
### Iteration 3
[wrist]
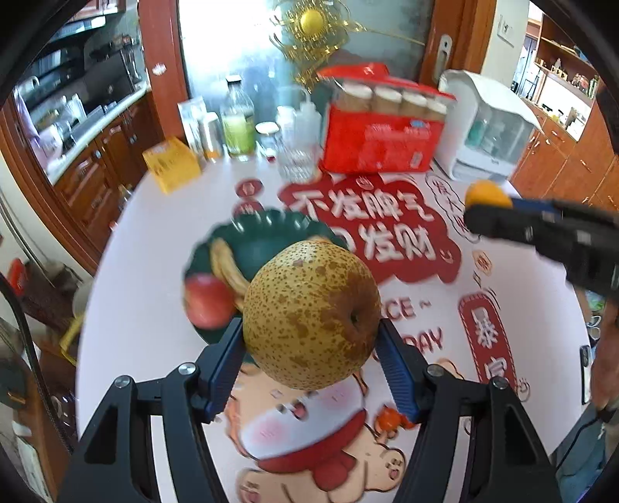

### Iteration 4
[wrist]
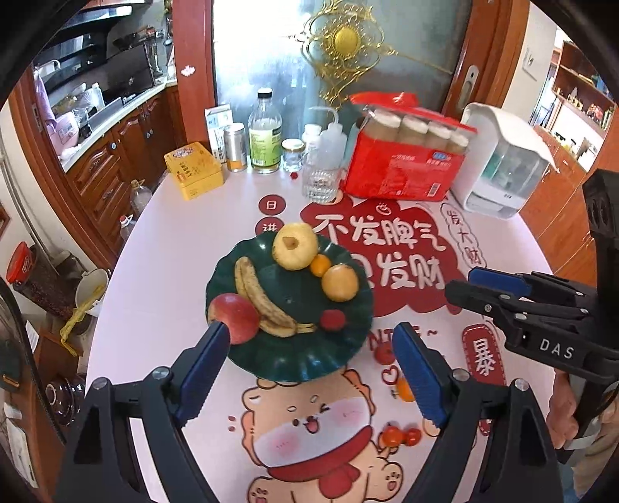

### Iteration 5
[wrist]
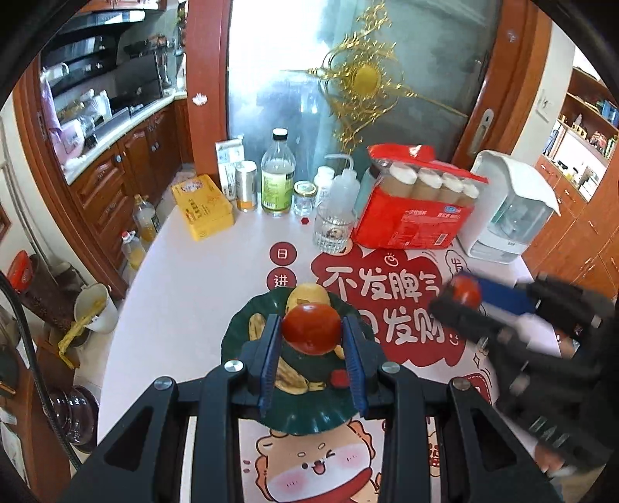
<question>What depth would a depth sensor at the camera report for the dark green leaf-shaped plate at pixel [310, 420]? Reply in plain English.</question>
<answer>Looks like 28.1 centimetres.</answer>
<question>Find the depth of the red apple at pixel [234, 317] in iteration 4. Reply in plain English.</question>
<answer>Its depth is about 25.9 centimetres.</answer>
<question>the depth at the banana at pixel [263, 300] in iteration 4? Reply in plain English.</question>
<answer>Looks like 30.9 centimetres.</answer>
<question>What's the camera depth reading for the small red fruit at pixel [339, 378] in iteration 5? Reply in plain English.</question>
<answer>The camera is 31.2 centimetres from the small red fruit at pixel [339, 378] in iteration 5.</answer>
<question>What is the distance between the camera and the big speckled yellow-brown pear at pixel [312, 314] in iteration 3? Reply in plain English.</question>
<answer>8.9 centimetres from the camera.</answer>
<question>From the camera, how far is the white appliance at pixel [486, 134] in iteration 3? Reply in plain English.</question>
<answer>Maybe 40.9 centimetres.</answer>
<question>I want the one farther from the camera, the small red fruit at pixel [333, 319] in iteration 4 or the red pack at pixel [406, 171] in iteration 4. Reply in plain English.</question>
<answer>That would be the red pack.</answer>
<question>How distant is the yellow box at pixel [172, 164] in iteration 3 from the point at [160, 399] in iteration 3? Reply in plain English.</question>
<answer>Best guess: 51.1 centimetres.</answer>
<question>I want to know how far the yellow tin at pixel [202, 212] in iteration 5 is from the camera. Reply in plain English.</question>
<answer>Its depth is about 46.5 centimetres.</answer>
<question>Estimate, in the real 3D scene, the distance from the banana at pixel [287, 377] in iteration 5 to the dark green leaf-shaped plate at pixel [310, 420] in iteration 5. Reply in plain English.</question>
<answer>7.3 centimetres</answer>
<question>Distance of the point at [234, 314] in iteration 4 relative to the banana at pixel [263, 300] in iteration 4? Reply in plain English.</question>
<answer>I get 5.6 centimetres.</answer>
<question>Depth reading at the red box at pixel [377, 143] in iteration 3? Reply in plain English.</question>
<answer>The red box at pixel [377, 143] in iteration 3 sits about 42.4 centimetres away.</answer>
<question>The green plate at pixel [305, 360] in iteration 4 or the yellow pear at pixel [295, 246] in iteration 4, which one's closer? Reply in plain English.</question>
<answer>The green plate is nearer.</answer>
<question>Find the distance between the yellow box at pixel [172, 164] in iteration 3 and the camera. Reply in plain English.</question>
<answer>Looks like 42.6 centimetres.</answer>
